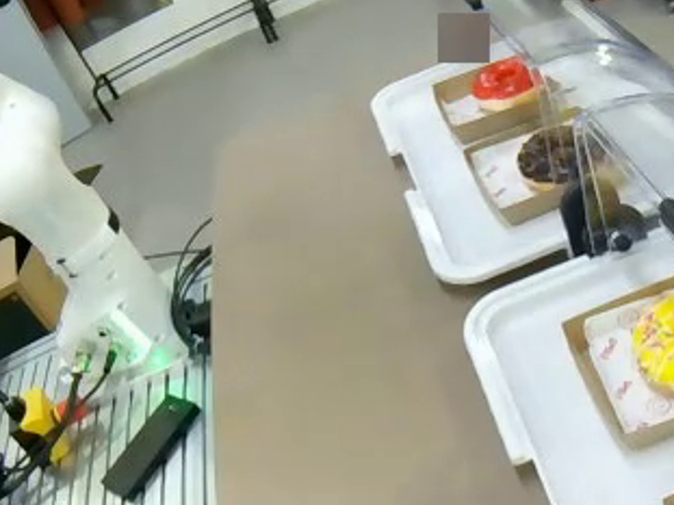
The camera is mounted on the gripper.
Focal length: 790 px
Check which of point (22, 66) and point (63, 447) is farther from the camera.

Point (22, 66).

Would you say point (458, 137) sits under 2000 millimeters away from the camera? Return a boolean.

True

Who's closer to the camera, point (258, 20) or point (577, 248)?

Point (577, 248).

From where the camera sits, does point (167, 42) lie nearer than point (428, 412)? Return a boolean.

False

